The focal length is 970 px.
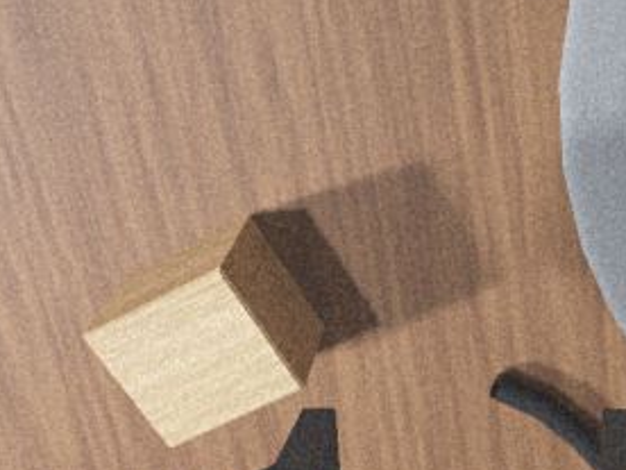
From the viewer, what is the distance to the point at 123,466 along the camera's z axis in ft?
0.864

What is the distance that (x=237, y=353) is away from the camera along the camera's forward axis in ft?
0.688

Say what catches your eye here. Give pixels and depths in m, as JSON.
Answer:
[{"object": "block", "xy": [207, 332], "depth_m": 0.209}]

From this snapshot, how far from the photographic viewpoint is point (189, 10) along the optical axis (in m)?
0.207

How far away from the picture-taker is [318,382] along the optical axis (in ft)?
0.795
